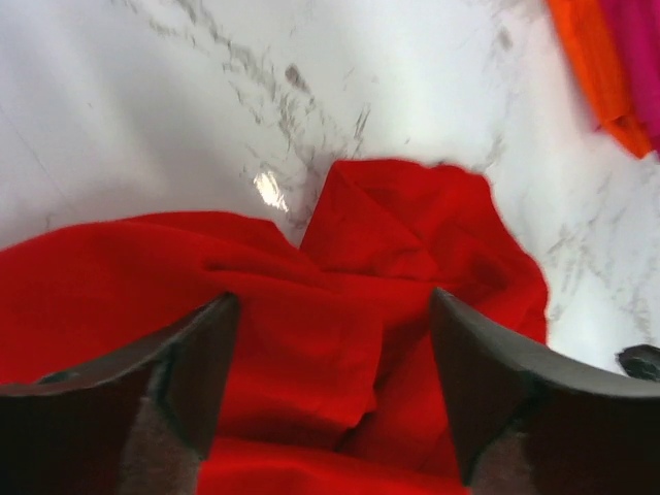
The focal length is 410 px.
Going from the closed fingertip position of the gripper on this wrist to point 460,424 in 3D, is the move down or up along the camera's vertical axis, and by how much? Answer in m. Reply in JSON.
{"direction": "down", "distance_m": 0.030}

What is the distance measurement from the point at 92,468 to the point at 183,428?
3.2cm

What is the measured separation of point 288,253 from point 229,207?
0.150ft

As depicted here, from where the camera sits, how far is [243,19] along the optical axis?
0.571 feet

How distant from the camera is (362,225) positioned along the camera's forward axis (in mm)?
195

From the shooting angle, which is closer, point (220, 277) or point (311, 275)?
point (220, 277)

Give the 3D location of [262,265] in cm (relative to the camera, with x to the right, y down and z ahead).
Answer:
(-2.7, 0.6, 14.7)

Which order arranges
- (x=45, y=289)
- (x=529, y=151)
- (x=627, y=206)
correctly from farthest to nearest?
(x=627, y=206) → (x=529, y=151) → (x=45, y=289)

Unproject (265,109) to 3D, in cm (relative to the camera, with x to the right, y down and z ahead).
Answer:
(-3.3, -6.4, 18.6)

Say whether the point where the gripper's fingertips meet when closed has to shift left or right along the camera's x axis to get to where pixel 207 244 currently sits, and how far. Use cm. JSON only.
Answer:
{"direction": "left", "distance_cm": 4.2}

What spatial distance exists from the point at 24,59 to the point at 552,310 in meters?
0.34

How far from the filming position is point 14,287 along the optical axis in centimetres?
13.2

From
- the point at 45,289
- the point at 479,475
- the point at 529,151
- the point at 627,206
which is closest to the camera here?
the point at 479,475

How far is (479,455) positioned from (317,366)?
69 mm

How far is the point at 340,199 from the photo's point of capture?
19.2 cm

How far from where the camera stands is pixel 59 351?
0.456 ft

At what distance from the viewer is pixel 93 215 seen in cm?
16.9

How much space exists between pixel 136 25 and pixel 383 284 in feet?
0.51

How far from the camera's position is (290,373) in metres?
0.15

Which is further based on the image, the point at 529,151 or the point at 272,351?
the point at 529,151

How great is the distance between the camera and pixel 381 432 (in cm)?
19.1

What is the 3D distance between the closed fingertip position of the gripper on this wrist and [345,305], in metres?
0.008

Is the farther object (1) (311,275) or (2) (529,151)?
(2) (529,151)

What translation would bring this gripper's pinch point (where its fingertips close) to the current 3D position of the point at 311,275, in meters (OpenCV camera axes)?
(-0.008, -0.008, 0.014)

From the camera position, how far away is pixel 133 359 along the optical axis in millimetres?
83

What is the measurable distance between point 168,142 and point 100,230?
0.181 feet

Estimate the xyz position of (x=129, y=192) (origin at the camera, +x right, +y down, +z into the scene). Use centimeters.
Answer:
(-8.9, -2.4, 17.2)
